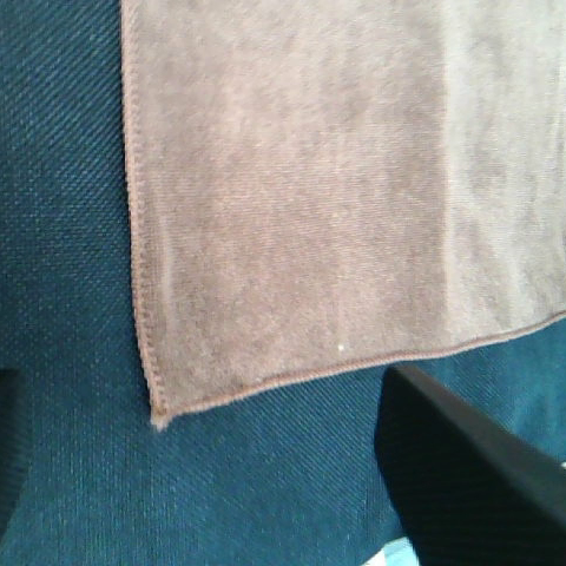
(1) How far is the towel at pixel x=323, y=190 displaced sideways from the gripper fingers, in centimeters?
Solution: right 4.9
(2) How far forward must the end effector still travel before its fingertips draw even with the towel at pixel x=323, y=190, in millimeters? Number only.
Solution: 119
